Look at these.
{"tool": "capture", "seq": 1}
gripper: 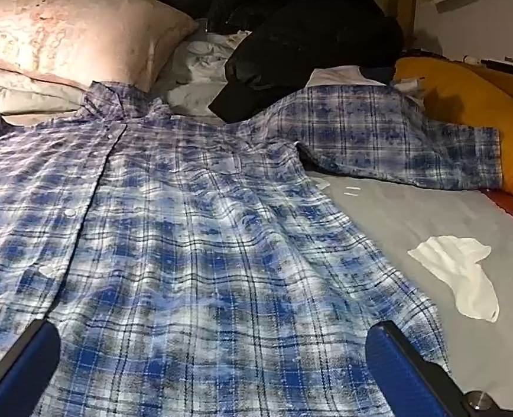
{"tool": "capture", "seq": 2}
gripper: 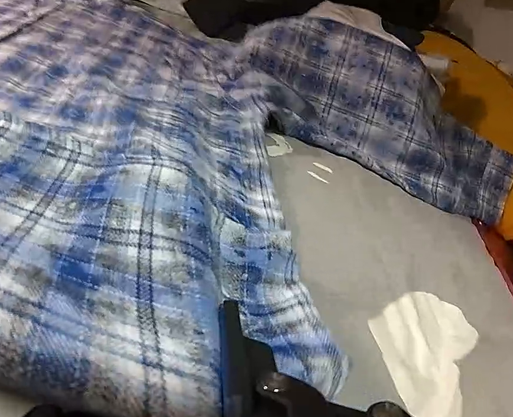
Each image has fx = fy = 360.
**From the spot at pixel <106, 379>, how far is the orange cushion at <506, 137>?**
65.7 centimetres.

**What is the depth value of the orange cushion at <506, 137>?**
50.7 centimetres.

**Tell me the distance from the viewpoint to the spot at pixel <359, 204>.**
29.0 centimetres.

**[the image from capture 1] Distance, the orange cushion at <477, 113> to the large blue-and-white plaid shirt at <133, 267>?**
66.2 centimetres.

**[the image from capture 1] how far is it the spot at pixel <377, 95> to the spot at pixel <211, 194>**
33.9 centimetres.

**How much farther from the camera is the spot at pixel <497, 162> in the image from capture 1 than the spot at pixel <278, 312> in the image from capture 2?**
38.8 centimetres.

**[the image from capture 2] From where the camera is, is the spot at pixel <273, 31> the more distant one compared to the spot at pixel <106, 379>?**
Yes.

